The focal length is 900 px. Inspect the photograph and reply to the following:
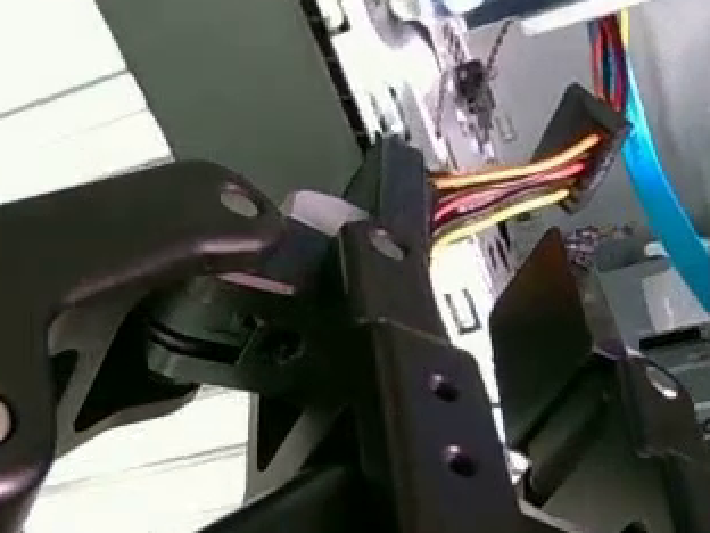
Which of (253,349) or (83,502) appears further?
(83,502)

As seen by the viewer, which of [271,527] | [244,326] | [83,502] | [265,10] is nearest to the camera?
[271,527]

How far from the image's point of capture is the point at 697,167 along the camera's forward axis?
34.7 centimetres

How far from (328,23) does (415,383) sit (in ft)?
0.308

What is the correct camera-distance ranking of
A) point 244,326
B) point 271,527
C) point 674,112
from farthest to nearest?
1. point 674,112
2. point 244,326
3. point 271,527

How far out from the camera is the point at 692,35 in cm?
32.1

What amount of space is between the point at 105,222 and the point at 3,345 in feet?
0.075

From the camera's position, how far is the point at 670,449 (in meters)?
0.102

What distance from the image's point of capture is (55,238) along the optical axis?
0.297 ft

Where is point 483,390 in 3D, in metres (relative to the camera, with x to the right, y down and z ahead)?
(0.013, 0.013, 0.091)

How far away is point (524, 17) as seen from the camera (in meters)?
0.177

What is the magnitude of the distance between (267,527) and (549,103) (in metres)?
0.290

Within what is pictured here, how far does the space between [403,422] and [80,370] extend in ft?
0.110

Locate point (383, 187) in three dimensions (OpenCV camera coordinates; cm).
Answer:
(0.4, -1.2, 13.5)

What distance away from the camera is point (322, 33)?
16.5cm

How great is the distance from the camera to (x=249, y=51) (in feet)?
0.534

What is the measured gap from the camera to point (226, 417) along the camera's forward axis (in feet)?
1.501

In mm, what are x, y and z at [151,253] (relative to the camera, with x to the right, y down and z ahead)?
(-21, -1, 95)

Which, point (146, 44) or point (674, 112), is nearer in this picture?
point (146, 44)

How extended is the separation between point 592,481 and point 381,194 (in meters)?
0.051

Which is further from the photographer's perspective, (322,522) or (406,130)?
(406,130)

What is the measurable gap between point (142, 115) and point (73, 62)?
32 mm

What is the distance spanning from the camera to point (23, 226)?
0.090m
